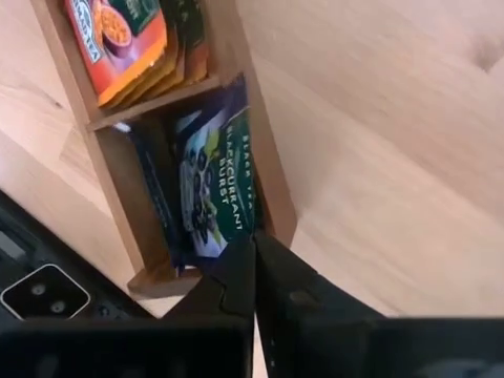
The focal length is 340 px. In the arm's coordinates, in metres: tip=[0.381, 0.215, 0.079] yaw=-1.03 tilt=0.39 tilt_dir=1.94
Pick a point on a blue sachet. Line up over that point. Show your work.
Blue sachet: at (211, 179)
Going straight down, the gripper lands at: (306, 179)
Gap right in the image ≈ -0.029 m
Gap up in the image ≈ 0.013 m
Image right, in the arm's axes = (cos(yaw), sin(yaw)) = (cos(-1.03), sin(-1.03)) = (0.515, -0.857)
Image up, in the arm's axes = (-sin(yaw), cos(yaw)) = (0.857, 0.515)
Move = gap right × image right + gap up × image up = -0.029 × (0.515, -0.857) + 0.013 × (0.857, 0.515) = (-0.004, 0.032) m
Target = tip + move = (0.381, 0.215) + (-0.004, 0.032) = (0.377, 0.247) m
Distance to move = √((-0.004)² + 0.032²) = 0.032 m
Lined up already (within 0.02 m)? 0.032 ≥ 0.02, so no
